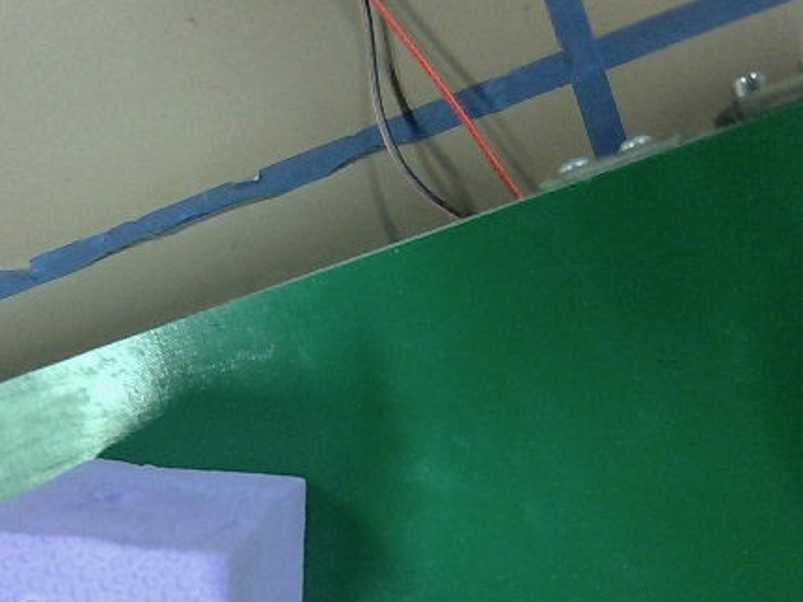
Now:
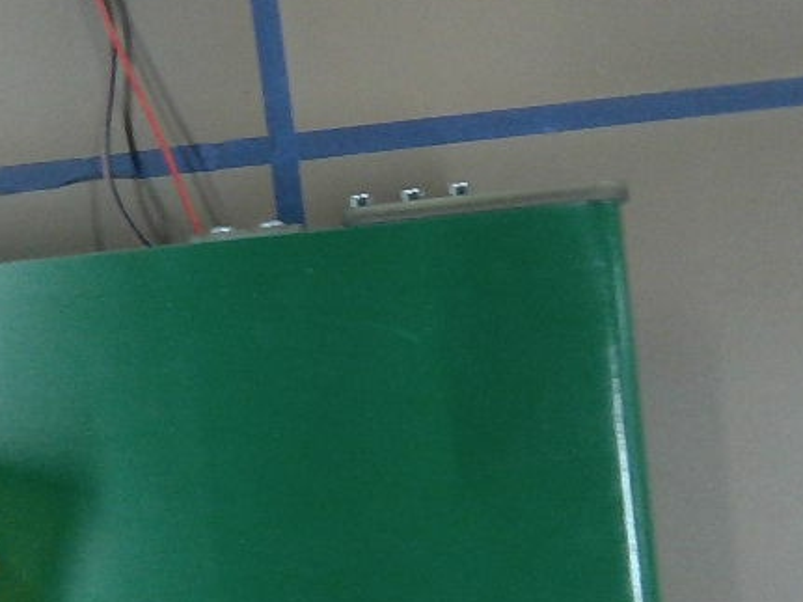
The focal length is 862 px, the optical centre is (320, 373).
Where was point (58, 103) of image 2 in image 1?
[313, 80]
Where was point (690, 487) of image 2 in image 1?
out of view
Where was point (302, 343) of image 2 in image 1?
[720, 276]
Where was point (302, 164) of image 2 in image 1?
[610, 74]
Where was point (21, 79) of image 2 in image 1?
[267, 65]
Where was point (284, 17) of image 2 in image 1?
out of view
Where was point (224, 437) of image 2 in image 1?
[640, 410]
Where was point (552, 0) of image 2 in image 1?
out of view
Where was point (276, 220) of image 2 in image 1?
[592, 148]
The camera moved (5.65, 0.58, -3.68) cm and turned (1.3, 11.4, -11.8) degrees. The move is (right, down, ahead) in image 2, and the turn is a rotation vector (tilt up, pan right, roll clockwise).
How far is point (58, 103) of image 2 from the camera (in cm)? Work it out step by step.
Match in image 1: (313, 80)
Lens distortion: small
Without the rotation = (313, 80) rotated by (-1.3, -11.4, 11.8) degrees = (200, 85)
Disparity in x = 200 − 58 = 142 px
Pixels from centre = 200 − 320 = -120 px
Depth = (focal length × move right − pixels from centre × move ahead) ÷ disparity = (862 × 5.65 − (-120) × (-3.68)) ÷ 142 = (4870.3 − 441.6) ÷ 142 = 4428.7 ÷ 142 = 31.2 cm
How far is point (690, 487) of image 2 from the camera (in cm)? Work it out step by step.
Match in image 1: out of view, so can't triangulate
Estimated depth ≈ 30.7 cm
